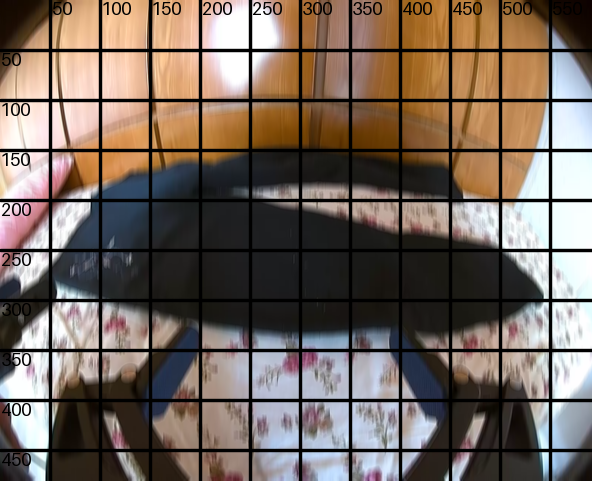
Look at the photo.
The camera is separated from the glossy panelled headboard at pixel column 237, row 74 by 14 inches.
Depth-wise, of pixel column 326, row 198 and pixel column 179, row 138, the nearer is pixel column 326, row 198.
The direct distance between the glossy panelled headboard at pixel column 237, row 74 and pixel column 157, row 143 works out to 11 inches.
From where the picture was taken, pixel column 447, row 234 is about 13 inches away.
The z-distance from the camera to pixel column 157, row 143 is 18 inches.
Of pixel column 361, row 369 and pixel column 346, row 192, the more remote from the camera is pixel column 346, row 192.
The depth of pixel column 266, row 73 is 14 inches.
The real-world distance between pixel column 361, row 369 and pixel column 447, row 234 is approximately 12 inches.
